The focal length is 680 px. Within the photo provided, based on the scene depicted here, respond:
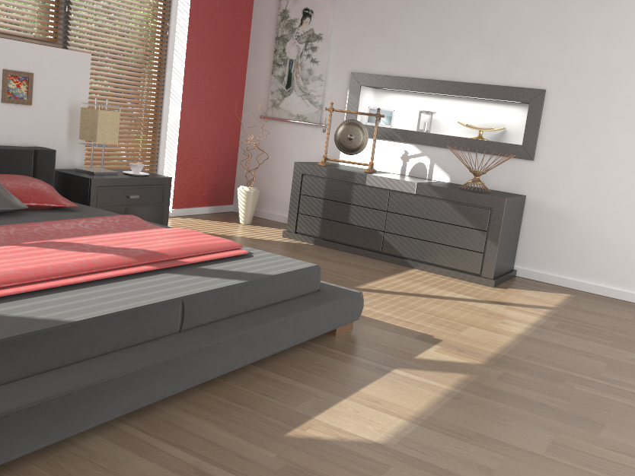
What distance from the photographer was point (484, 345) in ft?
10.6

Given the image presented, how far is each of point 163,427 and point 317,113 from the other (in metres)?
4.06

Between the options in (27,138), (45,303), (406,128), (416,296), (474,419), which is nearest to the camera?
(45,303)

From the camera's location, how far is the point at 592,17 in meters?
4.55

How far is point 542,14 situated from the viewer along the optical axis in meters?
4.72

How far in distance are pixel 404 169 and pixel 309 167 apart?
78cm

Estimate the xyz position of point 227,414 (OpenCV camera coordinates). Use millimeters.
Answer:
(-292, 572, 2216)

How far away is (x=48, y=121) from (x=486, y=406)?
3.34m

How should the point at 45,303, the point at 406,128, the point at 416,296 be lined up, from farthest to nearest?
the point at 406,128 > the point at 416,296 > the point at 45,303

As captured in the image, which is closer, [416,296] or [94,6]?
[416,296]

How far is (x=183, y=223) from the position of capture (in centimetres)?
542

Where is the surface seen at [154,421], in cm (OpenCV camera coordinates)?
(-50, 57, 211)

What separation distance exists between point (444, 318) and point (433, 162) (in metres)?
1.94

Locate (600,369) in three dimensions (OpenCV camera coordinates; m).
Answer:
(1.31, 0.61, 3.09)

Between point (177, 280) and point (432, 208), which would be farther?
point (432, 208)

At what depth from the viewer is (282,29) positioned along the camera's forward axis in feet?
19.3

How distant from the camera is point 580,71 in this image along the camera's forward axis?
462cm

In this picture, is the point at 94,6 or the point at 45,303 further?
the point at 94,6

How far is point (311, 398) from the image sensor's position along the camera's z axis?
7.89 ft

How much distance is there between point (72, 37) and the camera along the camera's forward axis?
188 inches

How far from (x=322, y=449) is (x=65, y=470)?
2.37ft

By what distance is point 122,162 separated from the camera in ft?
17.6

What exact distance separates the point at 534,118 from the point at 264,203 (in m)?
2.52
